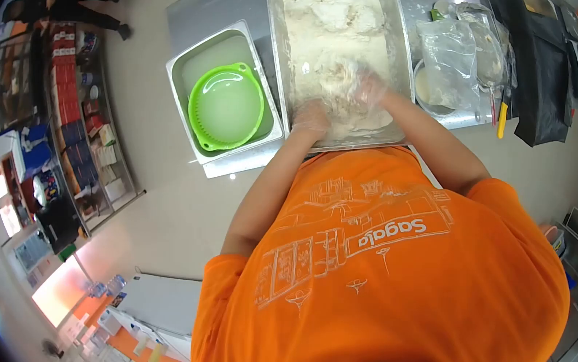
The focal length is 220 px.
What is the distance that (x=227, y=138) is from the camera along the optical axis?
25.09 inches

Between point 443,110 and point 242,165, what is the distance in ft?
2.25

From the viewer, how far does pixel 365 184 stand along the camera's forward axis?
32.6 centimetres

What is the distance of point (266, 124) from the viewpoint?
1.801ft

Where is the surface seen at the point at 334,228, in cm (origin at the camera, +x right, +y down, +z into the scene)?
(5.7, 6.0, 27.1)

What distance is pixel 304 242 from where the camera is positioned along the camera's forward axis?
0.879 ft

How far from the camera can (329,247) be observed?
24.8cm

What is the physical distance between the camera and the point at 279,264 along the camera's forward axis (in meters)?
0.25

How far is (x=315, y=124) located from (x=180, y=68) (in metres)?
0.42

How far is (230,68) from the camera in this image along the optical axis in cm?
52.6

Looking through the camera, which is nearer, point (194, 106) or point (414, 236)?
point (414, 236)

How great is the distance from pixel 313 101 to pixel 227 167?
0.39m

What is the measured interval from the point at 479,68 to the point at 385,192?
1.909ft

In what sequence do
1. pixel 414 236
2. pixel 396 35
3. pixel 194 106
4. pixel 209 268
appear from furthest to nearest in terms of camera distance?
pixel 194 106 → pixel 396 35 → pixel 209 268 → pixel 414 236

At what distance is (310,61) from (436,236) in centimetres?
57.3

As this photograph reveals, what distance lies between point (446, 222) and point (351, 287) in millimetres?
120

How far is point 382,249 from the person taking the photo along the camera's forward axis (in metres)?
0.20

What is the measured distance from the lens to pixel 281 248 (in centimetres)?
27.6

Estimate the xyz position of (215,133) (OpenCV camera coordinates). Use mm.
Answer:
(-219, -138, 622)

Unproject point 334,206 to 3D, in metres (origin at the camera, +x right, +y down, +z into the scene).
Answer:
(0.064, 0.036, 0.309)

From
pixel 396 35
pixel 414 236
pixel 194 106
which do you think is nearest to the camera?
pixel 414 236

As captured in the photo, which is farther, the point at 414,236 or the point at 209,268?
the point at 209,268

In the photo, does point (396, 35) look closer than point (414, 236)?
No
